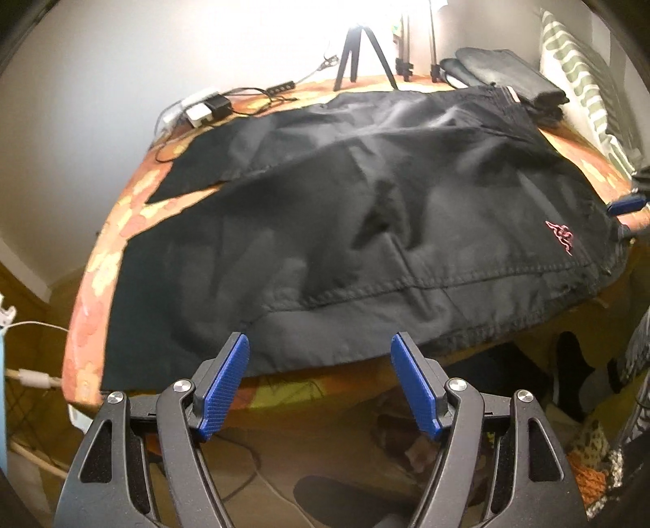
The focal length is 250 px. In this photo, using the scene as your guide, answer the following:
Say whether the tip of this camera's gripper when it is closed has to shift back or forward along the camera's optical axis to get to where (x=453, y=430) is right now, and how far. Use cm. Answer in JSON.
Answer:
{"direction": "back", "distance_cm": 8.1}

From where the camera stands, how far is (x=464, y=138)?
0.688 feet

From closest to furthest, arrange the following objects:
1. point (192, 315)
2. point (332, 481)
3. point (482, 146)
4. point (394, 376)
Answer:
point (394, 376)
point (192, 315)
point (482, 146)
point (332, 481)

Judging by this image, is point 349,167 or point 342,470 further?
point 342,470

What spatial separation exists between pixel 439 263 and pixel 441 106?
1.104 feet

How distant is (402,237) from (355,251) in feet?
0.12

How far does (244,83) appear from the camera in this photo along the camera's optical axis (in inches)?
18.11

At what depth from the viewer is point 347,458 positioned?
0.36m

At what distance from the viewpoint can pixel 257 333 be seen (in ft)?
0.51

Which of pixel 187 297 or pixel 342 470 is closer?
pixel 187 297

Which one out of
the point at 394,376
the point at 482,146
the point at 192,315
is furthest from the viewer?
the point at 482,146

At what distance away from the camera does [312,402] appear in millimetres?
130

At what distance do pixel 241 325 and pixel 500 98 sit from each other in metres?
0.53

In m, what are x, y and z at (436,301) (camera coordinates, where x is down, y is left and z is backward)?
(0.021, -0.073, -0.146)

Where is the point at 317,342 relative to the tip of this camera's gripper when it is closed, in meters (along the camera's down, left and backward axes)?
(0.009, 0.002, -0.013)

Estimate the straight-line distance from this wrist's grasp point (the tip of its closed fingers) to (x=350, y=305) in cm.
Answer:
3.2

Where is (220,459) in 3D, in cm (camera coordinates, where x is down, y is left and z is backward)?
(39.8, 21.0, -37.6)

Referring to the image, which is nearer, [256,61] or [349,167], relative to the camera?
[349,167]

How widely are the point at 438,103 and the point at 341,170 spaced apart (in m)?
0.30

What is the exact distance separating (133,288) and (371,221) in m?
0.24

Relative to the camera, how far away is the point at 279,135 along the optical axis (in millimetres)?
308

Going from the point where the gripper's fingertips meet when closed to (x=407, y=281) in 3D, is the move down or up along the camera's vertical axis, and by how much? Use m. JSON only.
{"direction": "up", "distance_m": 0.026}

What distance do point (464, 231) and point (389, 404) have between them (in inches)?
14.10

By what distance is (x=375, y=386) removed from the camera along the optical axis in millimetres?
132

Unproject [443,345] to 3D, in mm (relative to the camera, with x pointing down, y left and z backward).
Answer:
(46, -72, -132)

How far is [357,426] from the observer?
0.39 metres

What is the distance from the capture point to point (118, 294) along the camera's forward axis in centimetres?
20.8
